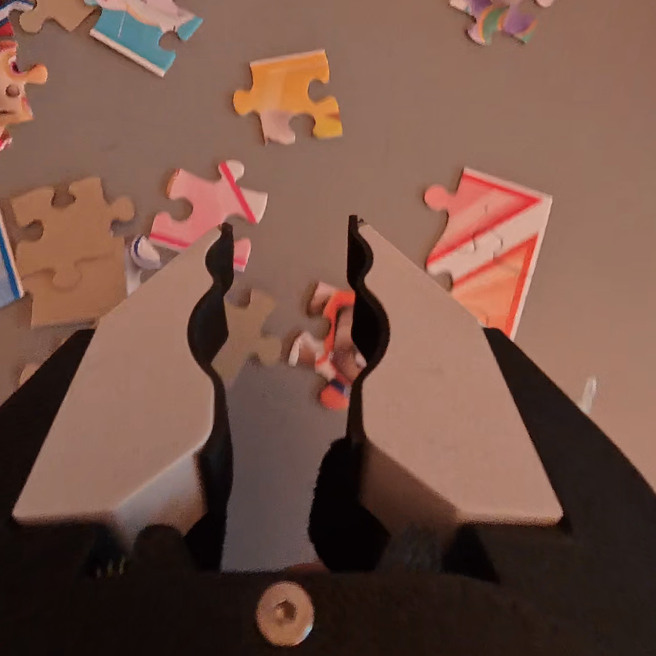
need distance the spot at (91, 447) to the spot at (172, 251)
Measure in m. -> About 0.134 m.
Which of these two is further from the camera: the spot at (91, 447), the spot at (373, 545)? -> The spot at (373, 545).
Guess how far the spot at (559, 421) is from the lens. Measure in m. -> About 0.080 m.
For this image, determine the depth of the spot at (227, 268). Measure in m. -> About 0.125 m.
